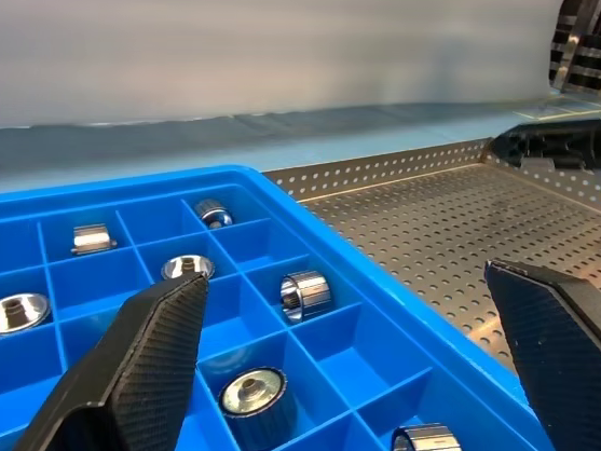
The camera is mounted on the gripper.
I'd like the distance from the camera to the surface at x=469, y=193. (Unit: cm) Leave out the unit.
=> 50.8
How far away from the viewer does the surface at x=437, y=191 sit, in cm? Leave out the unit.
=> 50.3
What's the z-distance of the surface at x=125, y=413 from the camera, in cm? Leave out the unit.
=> 6.3
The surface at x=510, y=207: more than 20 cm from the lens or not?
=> Yes
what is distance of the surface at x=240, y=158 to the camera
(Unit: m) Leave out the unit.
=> 0.548
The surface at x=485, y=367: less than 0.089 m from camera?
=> No
